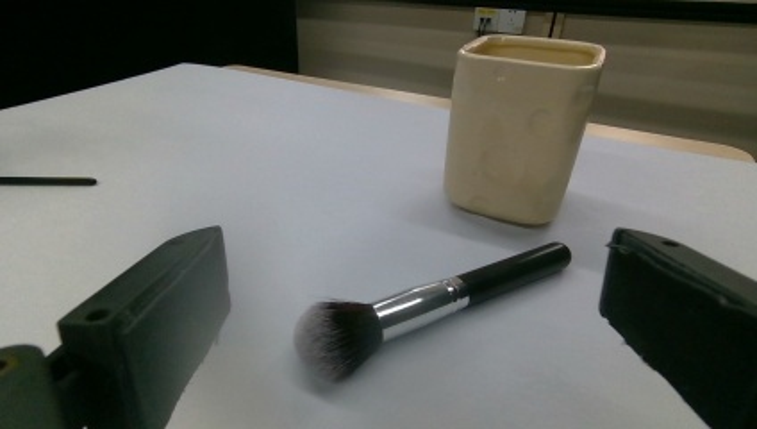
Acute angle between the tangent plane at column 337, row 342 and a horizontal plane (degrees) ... 51
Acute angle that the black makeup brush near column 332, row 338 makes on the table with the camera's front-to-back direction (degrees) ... 67
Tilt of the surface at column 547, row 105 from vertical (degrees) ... 1
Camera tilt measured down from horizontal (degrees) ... 34
